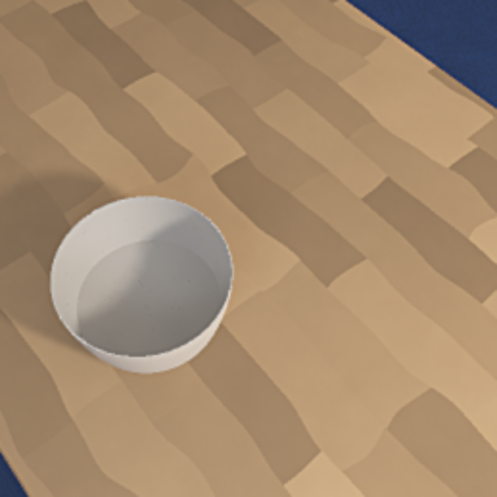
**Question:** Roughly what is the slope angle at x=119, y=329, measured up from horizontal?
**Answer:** About 0°.

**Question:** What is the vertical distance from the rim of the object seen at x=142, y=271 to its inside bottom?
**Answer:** About 5.8cm.

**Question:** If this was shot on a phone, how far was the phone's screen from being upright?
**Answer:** About 60°.

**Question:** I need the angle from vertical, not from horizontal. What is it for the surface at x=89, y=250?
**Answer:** About 10°.

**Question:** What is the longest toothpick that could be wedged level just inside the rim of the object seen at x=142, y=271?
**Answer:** About 14.5cm.

